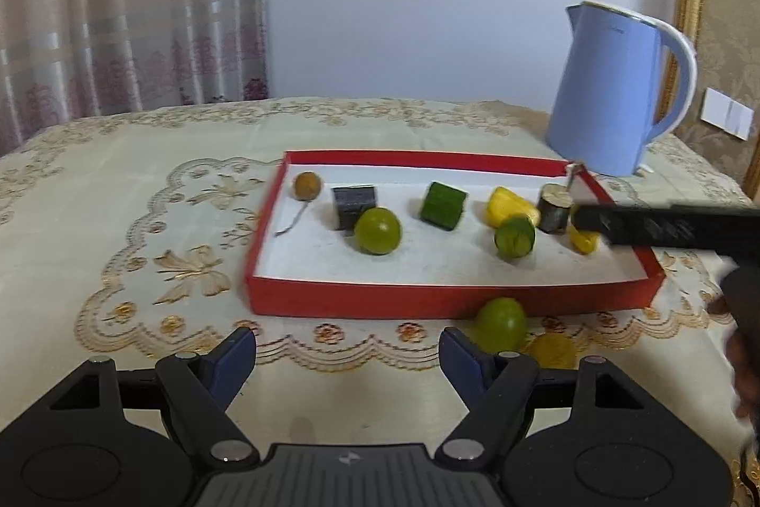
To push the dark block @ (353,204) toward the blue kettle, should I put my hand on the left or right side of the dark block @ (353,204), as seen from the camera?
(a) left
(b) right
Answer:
(a)
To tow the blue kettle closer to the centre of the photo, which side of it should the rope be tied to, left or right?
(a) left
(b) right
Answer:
(a)
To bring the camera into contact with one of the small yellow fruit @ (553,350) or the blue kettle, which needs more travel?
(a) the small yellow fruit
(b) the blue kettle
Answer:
(b)
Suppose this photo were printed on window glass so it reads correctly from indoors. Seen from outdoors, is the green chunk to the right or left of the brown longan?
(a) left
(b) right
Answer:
(a)
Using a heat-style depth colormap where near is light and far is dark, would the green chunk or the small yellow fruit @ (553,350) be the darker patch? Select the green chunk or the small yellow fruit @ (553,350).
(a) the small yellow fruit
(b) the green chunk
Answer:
(b)
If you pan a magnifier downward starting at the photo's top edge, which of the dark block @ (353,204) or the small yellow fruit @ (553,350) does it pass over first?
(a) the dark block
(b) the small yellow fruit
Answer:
(a)
